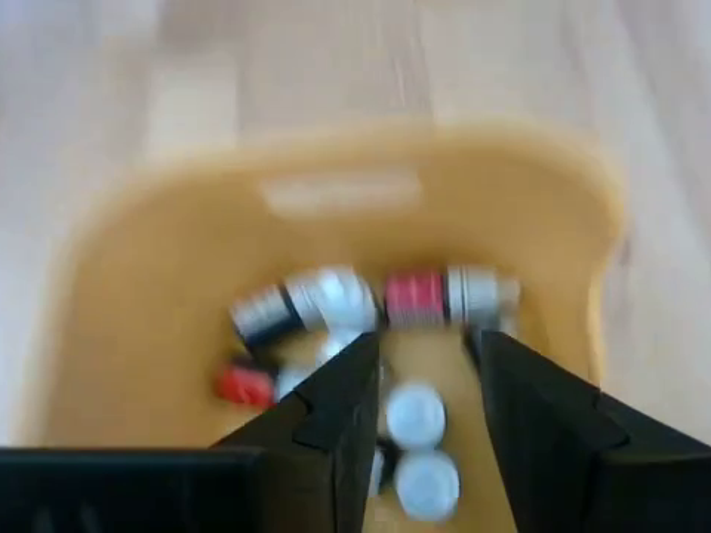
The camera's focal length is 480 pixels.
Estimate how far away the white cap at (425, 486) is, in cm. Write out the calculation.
True size: about 1.7 cm
Endpoints: (396, 486), (459, 486)
Size in pixels = 459 - 396 = 63 px
Distance = focal length * true size / size in pixels = 480 * 1.7 / 63 = 13.0 cm
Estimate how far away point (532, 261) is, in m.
0.157
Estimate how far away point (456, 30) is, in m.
0.226
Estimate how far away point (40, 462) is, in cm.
3.4
